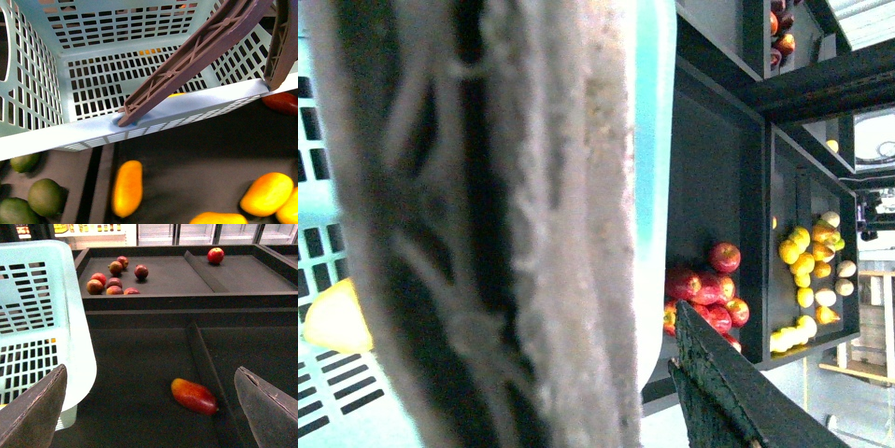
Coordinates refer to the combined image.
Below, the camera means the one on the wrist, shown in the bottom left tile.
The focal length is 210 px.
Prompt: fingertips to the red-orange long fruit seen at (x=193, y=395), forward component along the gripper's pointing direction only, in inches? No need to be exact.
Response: 10 inches.

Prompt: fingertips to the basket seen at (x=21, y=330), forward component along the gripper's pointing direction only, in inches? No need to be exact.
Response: 11 inches.

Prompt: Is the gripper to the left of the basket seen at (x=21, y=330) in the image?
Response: No.

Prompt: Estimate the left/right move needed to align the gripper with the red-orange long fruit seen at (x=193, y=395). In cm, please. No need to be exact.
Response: 13 centimetres right.

